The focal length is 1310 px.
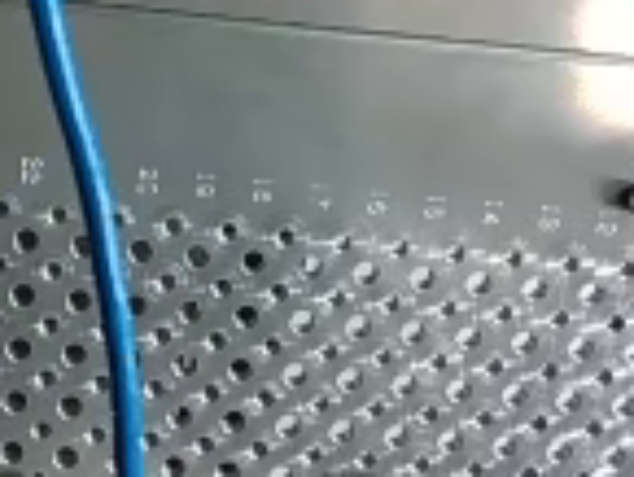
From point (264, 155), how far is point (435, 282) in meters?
0.07

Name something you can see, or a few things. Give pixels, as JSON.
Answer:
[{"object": "cable", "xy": [85, 168]}]

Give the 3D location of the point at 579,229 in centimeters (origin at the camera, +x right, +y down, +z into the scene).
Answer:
(9.0, -0.2, 47.1)

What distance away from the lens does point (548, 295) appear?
47.6cm

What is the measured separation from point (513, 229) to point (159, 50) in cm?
13.7

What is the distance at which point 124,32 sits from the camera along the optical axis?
1.435ft

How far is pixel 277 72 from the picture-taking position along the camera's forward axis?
0.45 m

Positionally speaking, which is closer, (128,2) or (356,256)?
(128,2)

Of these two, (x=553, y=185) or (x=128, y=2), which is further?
(x=553, y=185)

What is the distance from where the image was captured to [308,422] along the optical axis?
476 mm

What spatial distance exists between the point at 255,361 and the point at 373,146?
0.09 metres

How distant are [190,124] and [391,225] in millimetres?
78

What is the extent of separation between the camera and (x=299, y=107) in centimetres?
45.0

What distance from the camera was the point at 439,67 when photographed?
45.3 cm

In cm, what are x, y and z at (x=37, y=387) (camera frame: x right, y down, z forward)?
(-10.0, 5.3, 46.2)

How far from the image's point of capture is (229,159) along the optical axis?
1.480 ft

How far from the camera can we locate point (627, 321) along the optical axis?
0.48 meters
